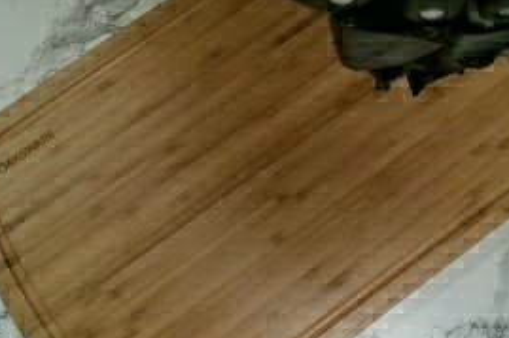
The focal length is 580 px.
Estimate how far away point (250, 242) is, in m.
0.423
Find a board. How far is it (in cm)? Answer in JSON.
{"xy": [248, 229], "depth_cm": 42.5}
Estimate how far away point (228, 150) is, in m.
0.439
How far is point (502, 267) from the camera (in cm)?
42.7
